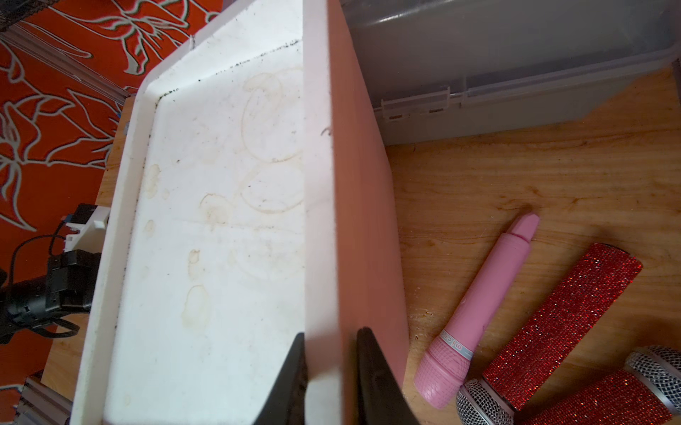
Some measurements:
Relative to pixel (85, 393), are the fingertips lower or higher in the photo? higher
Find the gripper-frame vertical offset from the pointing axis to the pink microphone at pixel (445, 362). 17.4 centimetres down
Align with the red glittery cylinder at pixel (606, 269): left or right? right
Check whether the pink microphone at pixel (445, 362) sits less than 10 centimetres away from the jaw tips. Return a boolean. false
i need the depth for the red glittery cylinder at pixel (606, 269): 24.0 centimetres
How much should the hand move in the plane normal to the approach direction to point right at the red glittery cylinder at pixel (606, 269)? 27.2 centimetres to the right and 7.1 centimetres down
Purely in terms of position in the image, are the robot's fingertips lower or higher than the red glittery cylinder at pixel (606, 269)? lower
